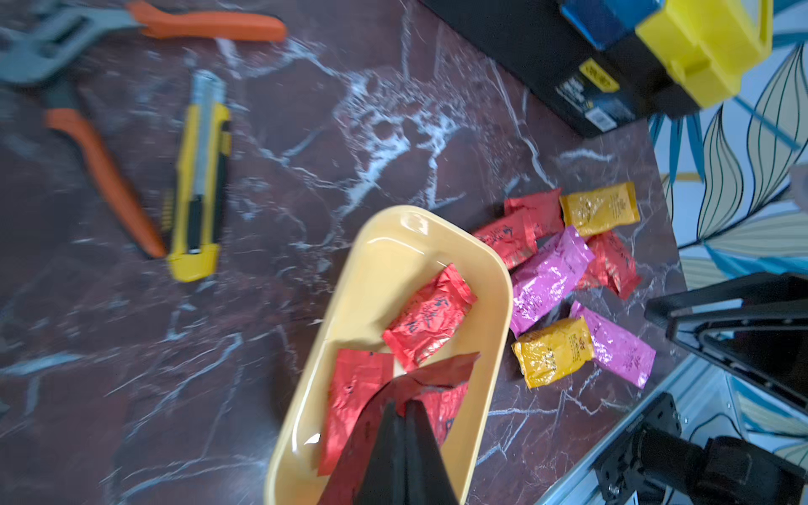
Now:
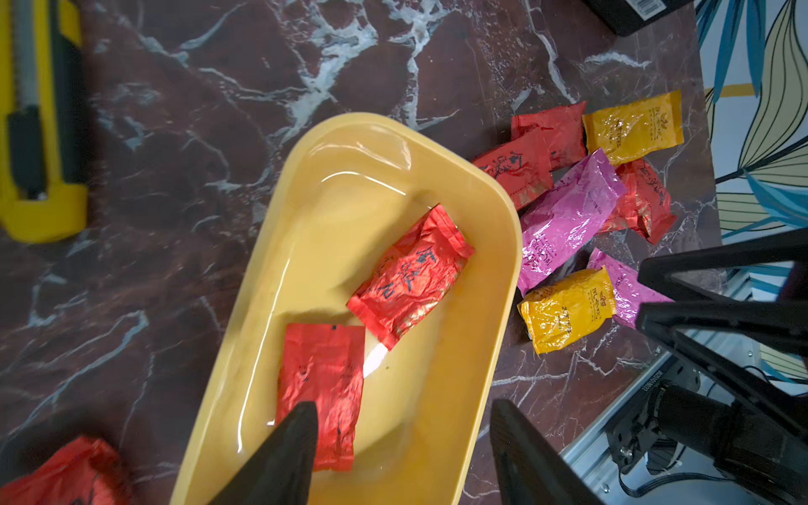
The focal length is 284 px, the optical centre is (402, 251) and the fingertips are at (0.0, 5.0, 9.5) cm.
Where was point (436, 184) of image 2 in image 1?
[448, 248]
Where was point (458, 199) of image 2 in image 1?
[465, 260]
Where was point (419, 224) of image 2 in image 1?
[436, 277]
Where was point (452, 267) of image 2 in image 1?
[460, 310]
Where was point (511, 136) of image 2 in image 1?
[504, 213]
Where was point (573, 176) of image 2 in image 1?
[553, 244]
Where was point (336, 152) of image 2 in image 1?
[381, 226]
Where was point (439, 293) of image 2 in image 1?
[450, 331]
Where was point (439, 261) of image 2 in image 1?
[451, 305]
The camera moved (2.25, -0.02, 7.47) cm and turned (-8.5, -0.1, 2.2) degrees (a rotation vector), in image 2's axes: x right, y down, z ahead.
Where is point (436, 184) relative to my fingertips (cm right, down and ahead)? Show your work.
Match in image 1: (448, 248)
Lens distortion: small, but non-square pixels can throw off triangulation
Depth by eye ≈ 20.7 cm
Right of the camera ≈ 2.4 cm
Down from the camera ≈ -4.6 cm
Offset = (right, down, depth) − fingertips = (2.4, -4.6, 20.7) − (0.0, 5.0, 9.5) = (2.4, -9.6, 11.2) cm
If I closed now, would that point be between the fingertips? no
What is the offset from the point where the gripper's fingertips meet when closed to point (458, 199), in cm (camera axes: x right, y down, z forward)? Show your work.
Match in image 1: (465, 260)
Lens distortion: small, but non-square pixels can throw off triangulation
Depth by eye ≈ 21.0 cm
Right of the camera ≈ 4.2 cm
Down from the camera ≈ -3.6 cm
Offset = (right, down, depth) − fingertips = (4.2, -3.6, 21.0) − (0.0, 5.0, 9.5) = (4.2, -8.6, 11.5) cm
If I closed now, would that point be between the fingertips? no
